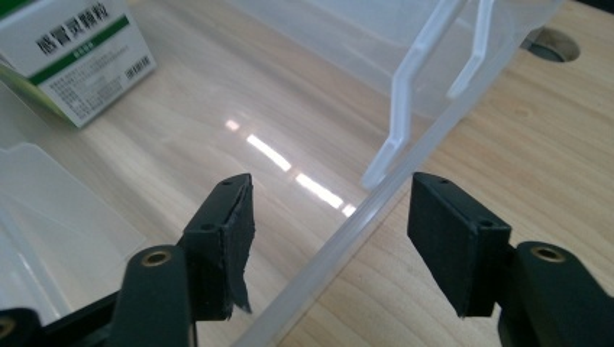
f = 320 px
What is the distance between the camera and point x=94, y=15? Report lengths in inches. Return JSON.
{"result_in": 7.6}
does the camera sit more than 20 inches from point x=606, y=243
Return JSON.
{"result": false}
I need to know: is point x=407, y=35 nearer the camera than point x=100, y=229 is? Return JSON.
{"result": false}
Point x=217, y=305 or point x=151, y=216, which one's closer? Return JSON.
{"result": "point x=217, y=305"}
From where this photo was taken, how far away is point x=533, y=90? Report lengths in inches. Return JSON.
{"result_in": 9.8}
What is the true 3D distance from point x=94, y=15 to point x=100, y=229? Report lengths in inches. Return JSON.
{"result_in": 5.2}
Estimate the real-world distance between point x=151, y=216 and point x=533, y=90. Report lengths in inches. Return JSON.
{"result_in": 11.7}
